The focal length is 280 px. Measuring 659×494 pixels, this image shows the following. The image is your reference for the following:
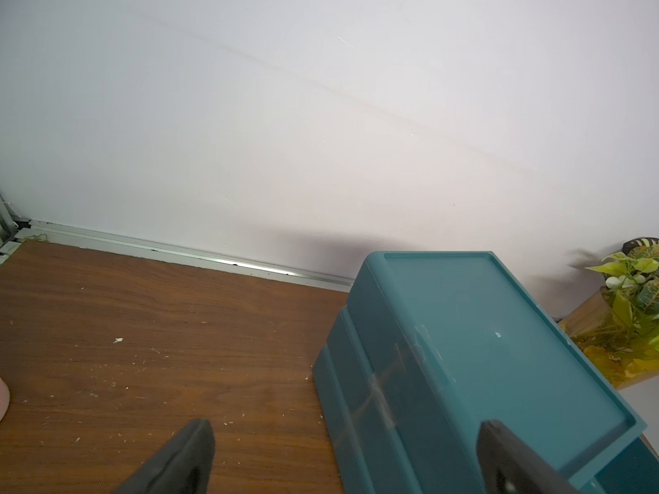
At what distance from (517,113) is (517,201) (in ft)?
0.478

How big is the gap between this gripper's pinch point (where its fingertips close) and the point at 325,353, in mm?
259

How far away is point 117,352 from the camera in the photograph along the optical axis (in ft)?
1.134

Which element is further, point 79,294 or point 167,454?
point 79,294

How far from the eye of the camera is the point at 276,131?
15.17 inches

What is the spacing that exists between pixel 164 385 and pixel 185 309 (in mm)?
101

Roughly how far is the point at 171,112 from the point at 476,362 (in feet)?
1.406

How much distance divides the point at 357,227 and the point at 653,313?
526 mm

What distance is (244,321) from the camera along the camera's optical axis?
420mm

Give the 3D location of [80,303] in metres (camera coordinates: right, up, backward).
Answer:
(-0.314, -0.068, -0.374)

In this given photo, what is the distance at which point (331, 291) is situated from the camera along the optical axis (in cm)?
50.6

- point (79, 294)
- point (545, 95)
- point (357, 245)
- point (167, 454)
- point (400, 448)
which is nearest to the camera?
point (167, 454)

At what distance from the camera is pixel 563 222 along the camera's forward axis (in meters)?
0.482

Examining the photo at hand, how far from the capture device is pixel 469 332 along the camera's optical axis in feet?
0.731

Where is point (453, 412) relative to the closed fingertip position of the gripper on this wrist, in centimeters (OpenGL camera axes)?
(7.3, -4.5, -7.6)

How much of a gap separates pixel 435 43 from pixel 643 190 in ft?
1.497

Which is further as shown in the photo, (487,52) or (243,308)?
(243,308)

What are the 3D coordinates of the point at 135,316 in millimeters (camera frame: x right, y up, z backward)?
(-254, -87, -382)

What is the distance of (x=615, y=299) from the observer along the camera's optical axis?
47.0 centimetres

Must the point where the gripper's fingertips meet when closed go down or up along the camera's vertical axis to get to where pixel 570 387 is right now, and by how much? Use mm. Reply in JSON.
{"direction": "down", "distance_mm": 54}

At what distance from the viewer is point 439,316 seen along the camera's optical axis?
22.5cm

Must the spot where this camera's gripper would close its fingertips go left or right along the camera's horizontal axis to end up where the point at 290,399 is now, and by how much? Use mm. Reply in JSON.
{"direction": "left", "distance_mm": 57}

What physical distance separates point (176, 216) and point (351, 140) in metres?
0.298

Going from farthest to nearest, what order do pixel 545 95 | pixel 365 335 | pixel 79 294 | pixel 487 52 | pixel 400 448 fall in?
pixel 79 294, pixel 545 95, pixel 487 52, pixel 365 335, pixel 400 448

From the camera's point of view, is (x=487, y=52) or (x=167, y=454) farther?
(x=487, y=52)

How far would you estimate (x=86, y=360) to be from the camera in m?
0.332

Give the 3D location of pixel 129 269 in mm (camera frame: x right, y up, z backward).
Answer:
(-290, -32, -429)
